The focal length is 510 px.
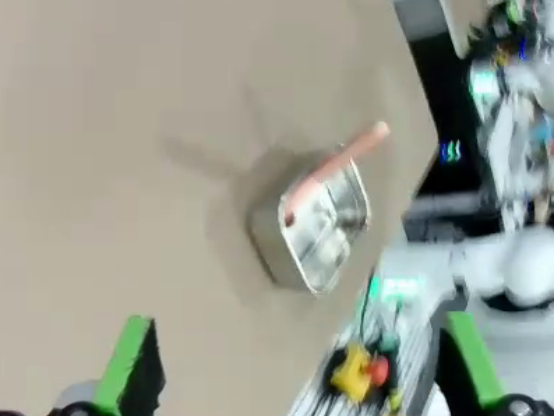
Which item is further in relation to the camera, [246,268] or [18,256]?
[246,268]

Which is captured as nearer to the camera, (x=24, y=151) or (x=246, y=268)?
(x=24, y=151)

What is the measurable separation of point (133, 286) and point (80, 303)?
2.21 inches

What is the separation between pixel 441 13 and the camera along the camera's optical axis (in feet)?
5.689

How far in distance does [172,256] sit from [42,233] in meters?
0.137

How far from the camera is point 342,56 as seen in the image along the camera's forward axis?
77.7 centimetres

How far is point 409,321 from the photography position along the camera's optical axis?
1.137 meters

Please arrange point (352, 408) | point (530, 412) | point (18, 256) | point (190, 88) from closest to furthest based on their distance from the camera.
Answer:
1. point (530, 412)
2. point (18, 256)
3. point (190, 88)
4. point (352, 408)

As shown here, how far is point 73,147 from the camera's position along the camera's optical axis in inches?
15.54

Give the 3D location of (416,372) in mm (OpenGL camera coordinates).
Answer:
(365, -436, -1257)

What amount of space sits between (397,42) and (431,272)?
19.19 inches

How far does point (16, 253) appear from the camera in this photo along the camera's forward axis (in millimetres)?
346

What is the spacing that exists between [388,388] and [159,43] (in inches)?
34.21

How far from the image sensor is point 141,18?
0.461 metres

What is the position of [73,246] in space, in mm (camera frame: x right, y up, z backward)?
(-165, -32, -388)

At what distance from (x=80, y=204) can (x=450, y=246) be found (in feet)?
2.793

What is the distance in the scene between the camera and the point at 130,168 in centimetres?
44.1

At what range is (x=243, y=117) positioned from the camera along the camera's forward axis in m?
0.572

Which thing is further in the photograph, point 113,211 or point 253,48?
point 253,48

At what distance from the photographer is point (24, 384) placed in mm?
335

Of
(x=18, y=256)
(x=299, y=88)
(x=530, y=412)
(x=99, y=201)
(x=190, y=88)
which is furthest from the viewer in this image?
(x=299, y=88)

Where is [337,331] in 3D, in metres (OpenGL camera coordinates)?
(0.083, -0.172, -0.687)

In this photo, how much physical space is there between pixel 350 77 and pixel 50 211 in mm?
557
